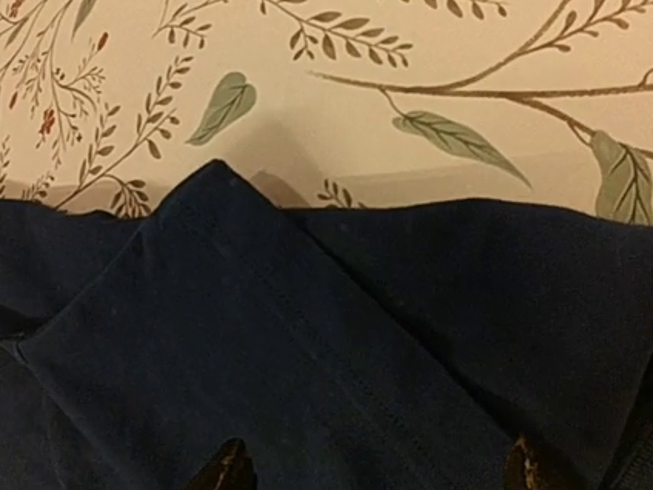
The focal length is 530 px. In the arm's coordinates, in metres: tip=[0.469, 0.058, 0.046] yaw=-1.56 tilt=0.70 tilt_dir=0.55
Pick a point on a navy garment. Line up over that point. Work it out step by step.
Navy garment: pixel (71, 361)
Where the gripper would land: (420, 425)
Error right in the image ≈ -0.131 m
Error up in the image ≈ 0.003 m
Image right, in the arm's axes = (cos(yaw), sin(yaw)) = (cos(-1.56), sin(-1.56)) = (0.011, -1.000)
Image up, in the arm's axes = (-sin(yaw), cos(yaw)) = (1.000, 0.011)
Move = error right × image right + error up × image up = -0.131 × (0.011, -1.000) + 0.003 × (1.000, 0.011) = (0.002, 0.131) m
Target = tip + move = (0.469, 0.058) + (0.002, 0.131) = (0.471, 0.189) m
Distance to move = √(0.002² + 0.131²) = 0.131 m
Lined up already (within 0.02 m)? 0.131 ≥ 0.02, so no
